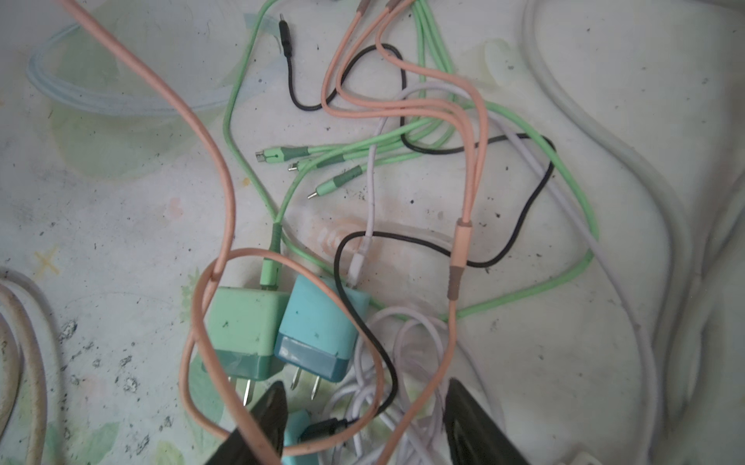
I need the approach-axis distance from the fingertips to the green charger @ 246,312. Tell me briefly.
Roughly 2.1 inches ahead of the tips.
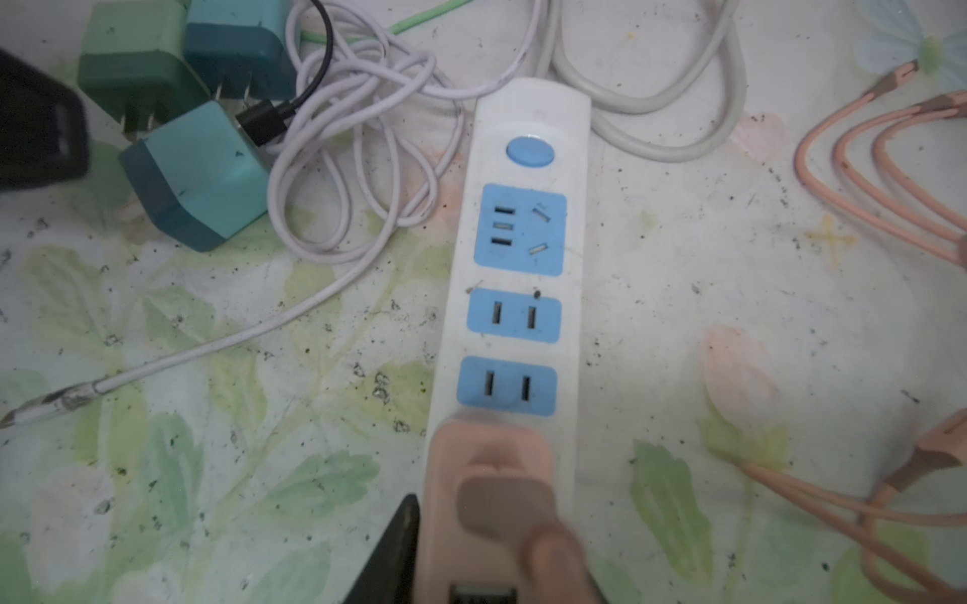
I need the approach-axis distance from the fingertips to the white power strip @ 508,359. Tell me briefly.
Roughly 1.5 inches ahead of the tips.
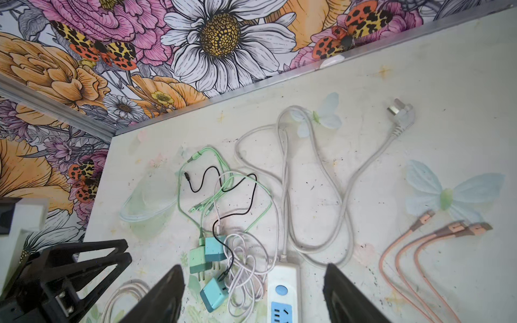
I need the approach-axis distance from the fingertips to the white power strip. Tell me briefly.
Roughly 4.3 inches ahead of the tips.
